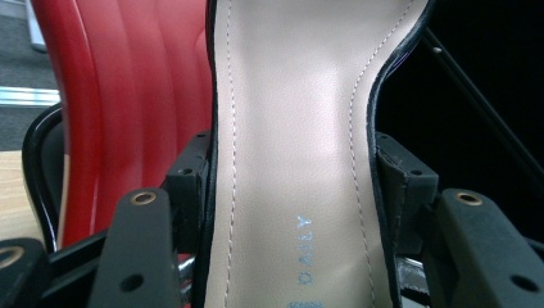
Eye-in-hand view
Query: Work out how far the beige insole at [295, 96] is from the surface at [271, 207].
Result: around 3.7 centimeters
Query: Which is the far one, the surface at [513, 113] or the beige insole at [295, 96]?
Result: the surface at [513, 113]
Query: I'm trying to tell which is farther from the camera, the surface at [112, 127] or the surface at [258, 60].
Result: the surface at [112, 127]
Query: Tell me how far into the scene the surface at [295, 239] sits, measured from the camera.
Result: around 8.1 centimeters
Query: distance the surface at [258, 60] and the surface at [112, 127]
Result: around 9.2 centimeters
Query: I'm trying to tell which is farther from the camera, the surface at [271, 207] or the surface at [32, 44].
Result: the surface at [32, 44]
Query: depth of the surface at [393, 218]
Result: around 8.0 centimeters
